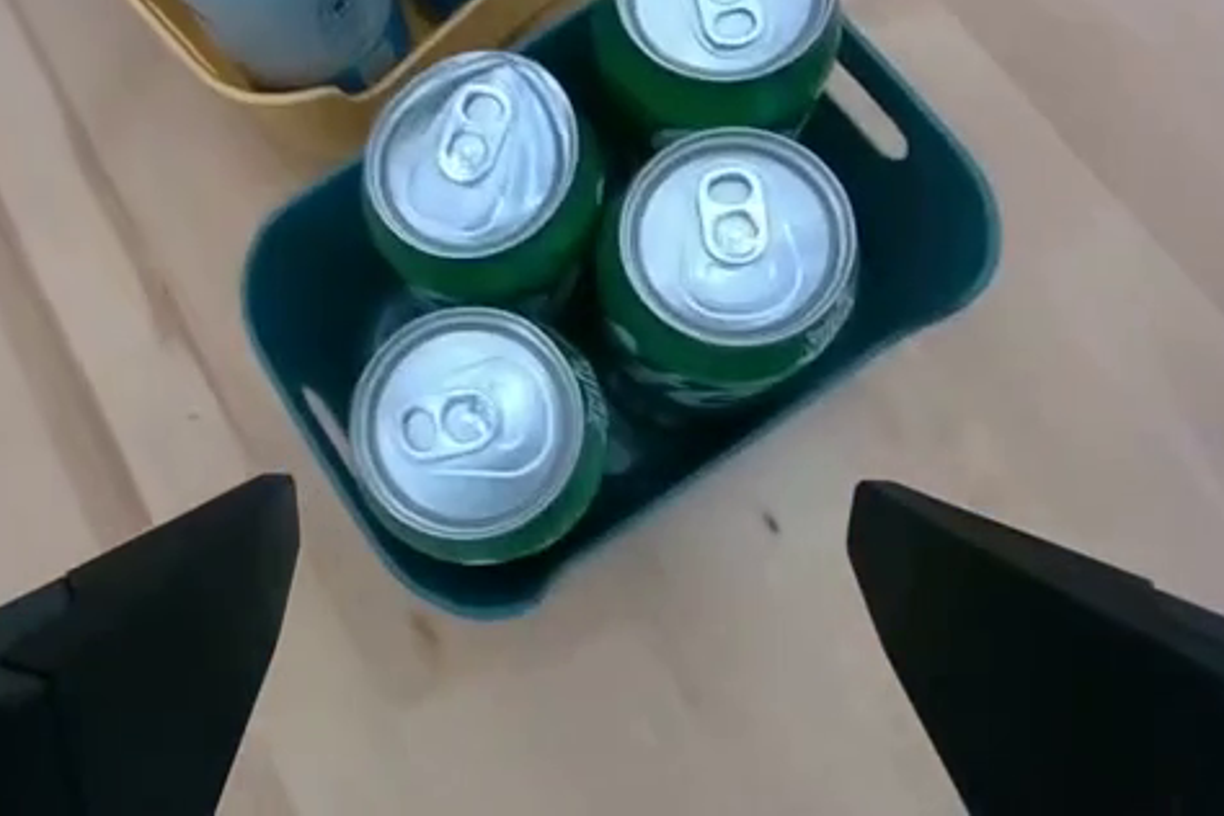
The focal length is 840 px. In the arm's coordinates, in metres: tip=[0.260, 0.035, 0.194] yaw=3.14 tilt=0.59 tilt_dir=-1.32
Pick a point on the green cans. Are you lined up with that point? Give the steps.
Green cans: at (571, 502)
Going straight down, the gripper lands at: (617, 520)
Gap right in the picture ~ -0.008 m
Gap up in the picture ~ 0.002 m
Picture right, in the arm's axes = (cos(yaw), sin(yaw)) = (cos(3.14), sin(3.14)) = (-1.000, 0.002)
Picture up, in the arm's axes = (-sin(yaw), cos(yaw)) = (-0.002, -1.000)
Move = gap right * picture right + gap up * picture up = -0.008 * (-1.000, 0.002) + 0.002 * (-0.002, -1.000) = (0.008, -0.002) m
Goal = tip + move = (0.260, 0.035) + (0.008, -0.002) = (0.268, 0.033) m
Length of the move = sqrt(0.008**2 + (-0.002)**2) = 0.008 m
Lined up (within 0.02 m)? 0.008 < 0.02, so yes
